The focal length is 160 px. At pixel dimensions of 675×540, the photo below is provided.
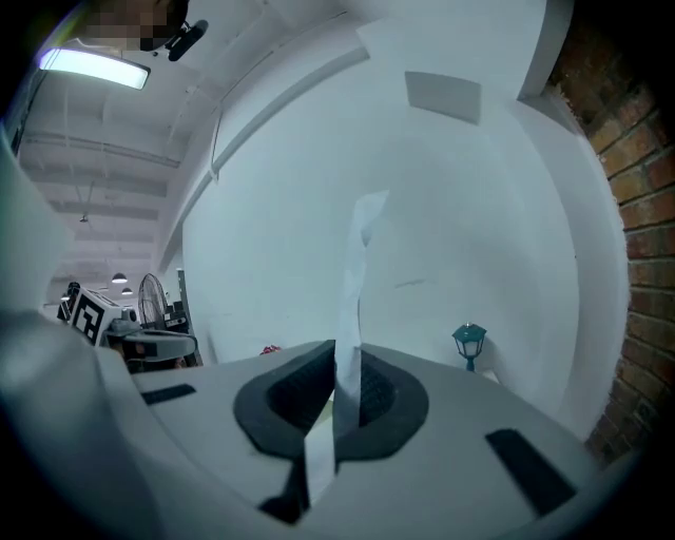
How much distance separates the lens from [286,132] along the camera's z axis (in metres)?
0.645

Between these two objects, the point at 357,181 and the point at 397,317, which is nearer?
the point at 397,317

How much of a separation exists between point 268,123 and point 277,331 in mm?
1143

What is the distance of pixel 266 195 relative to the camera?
0.688m

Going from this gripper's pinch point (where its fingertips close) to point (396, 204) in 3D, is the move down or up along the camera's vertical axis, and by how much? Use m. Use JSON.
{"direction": "up", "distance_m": 0.234}

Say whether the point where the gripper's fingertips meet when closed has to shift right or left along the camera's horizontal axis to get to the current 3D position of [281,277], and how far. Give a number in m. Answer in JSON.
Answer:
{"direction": "left", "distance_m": 0.230}

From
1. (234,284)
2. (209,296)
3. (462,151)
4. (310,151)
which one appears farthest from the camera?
(209,296)

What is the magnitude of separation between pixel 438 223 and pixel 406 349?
372 mm

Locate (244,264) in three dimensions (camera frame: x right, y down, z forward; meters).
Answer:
(-0.491, -0.007, 0.765)

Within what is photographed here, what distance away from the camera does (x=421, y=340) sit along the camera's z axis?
40.2 centimetres

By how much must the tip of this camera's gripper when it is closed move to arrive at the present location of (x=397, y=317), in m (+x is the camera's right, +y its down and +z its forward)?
(0.178, 0.099, 0.329)

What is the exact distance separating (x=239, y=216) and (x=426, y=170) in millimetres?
897

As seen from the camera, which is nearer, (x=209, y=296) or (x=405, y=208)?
(x=405, y=208)

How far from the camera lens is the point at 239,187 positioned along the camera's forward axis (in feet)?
2.625

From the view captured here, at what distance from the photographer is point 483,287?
13.02 inches

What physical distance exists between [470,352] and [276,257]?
2.365 feet

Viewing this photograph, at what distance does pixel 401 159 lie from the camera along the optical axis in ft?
1.396

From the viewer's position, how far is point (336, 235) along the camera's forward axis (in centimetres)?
52.6

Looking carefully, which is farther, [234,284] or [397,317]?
[234,284]

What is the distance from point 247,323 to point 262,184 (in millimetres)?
730

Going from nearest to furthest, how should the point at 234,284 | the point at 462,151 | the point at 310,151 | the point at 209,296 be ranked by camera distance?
the point at 462,151
the point at 310,151
the point at 234,284
the point at 209,296

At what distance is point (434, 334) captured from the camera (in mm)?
387

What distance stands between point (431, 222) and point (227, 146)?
130.2cm

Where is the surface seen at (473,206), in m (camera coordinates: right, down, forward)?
(0.364, -0.160, 0.341)

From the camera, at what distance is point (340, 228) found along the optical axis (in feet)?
1.707

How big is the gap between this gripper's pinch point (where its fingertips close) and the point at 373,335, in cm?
41.5

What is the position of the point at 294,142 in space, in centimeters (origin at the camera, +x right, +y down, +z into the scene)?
(-19.9, -56.5, 61.7)
